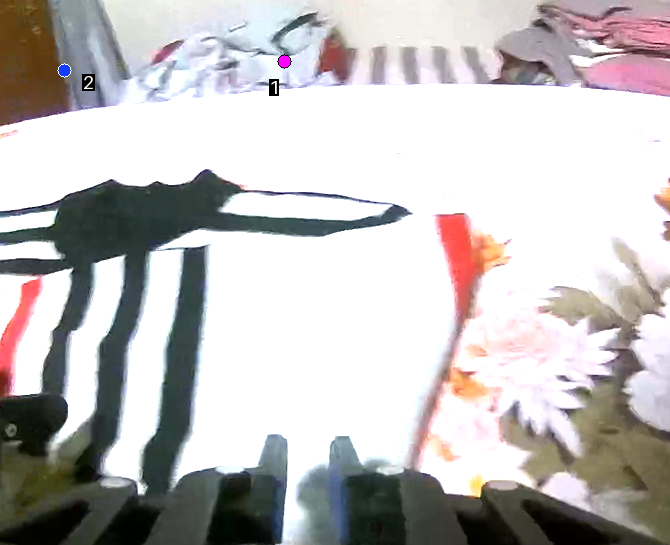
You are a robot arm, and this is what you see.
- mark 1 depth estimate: 133 centimetres.
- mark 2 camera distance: 172 centimetres.
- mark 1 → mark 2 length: 101 centimetres.
